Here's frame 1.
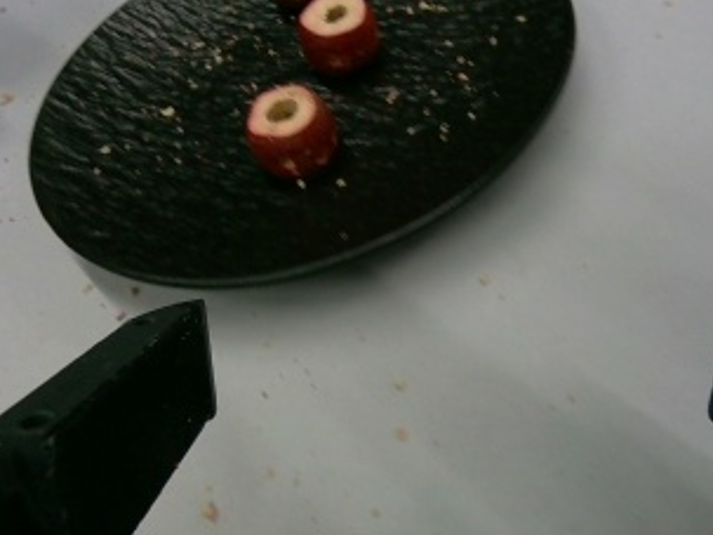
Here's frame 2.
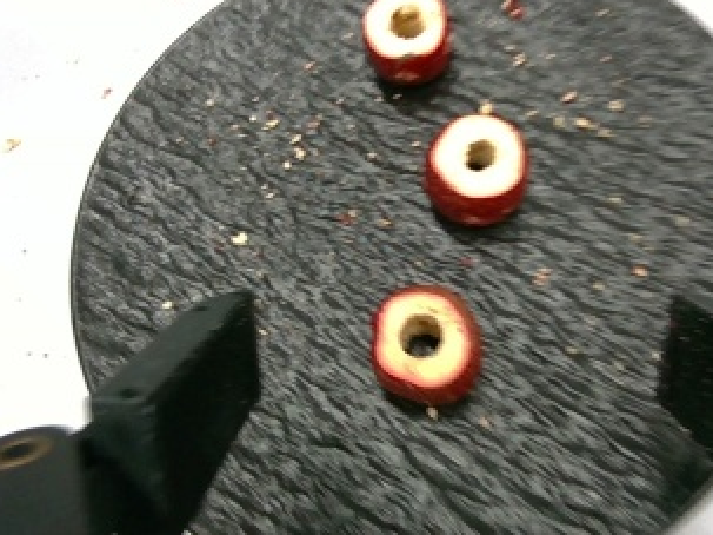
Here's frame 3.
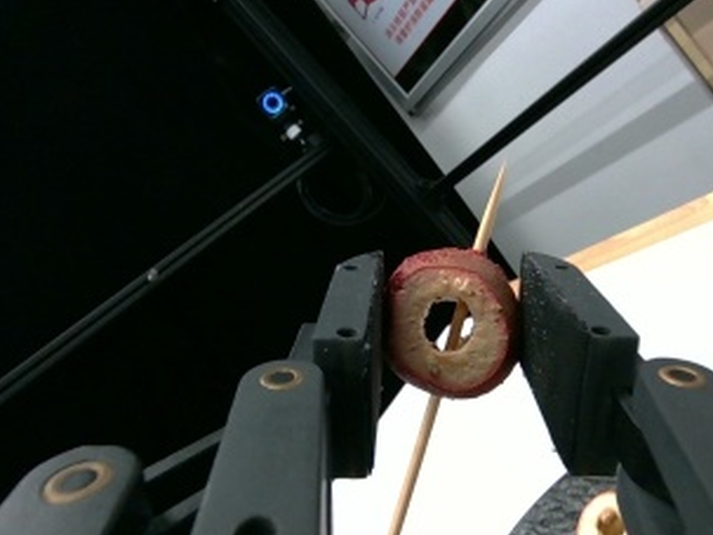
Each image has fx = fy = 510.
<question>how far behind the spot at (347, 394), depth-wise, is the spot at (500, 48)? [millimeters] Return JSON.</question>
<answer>{"value_mm": 1455}</answer>
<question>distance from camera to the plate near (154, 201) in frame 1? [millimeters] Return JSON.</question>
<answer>{"value_mm": 185}</answer>
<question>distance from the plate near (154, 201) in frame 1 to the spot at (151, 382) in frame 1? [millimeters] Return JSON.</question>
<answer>{"value_mm": 123}</answer>
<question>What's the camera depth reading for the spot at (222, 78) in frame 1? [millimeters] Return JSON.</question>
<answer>{"value_mm": 222}</answer>
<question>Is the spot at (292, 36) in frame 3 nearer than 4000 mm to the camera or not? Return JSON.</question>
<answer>{"value": true}</answer>
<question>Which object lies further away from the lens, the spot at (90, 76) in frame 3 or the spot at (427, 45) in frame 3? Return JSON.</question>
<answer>{"value": "spot at (427, 45) in frame 3"}</answer>
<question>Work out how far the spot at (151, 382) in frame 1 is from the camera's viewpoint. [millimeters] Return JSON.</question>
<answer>{"value_mm": 76}</answer>
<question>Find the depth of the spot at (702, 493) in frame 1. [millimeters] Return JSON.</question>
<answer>{"value_mm": 107}</answer>
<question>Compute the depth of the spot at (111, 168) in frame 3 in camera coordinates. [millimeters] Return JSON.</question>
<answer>{"value_mm": 1394}</answer>
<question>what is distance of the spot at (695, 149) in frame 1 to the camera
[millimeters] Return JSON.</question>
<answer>{"value_mm": 154}</answer>
